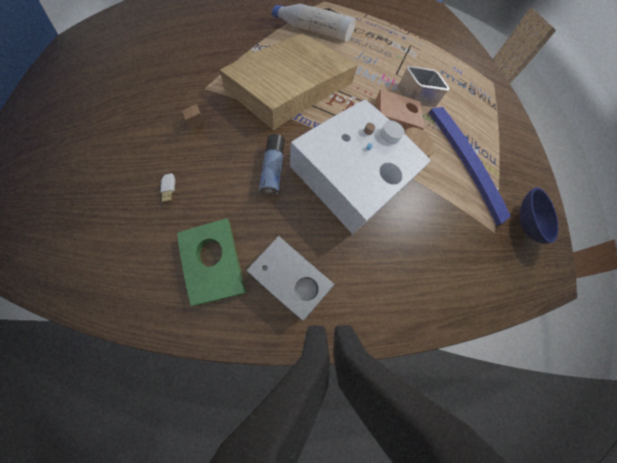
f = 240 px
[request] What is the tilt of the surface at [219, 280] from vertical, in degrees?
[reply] 90°
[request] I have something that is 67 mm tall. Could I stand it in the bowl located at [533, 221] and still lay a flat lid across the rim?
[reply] no
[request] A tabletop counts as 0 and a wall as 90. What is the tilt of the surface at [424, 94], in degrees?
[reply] 90°
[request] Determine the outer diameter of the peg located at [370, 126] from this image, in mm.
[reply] 11 mm
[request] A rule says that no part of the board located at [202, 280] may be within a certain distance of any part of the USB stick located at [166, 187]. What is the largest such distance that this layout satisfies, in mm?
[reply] 45 mm
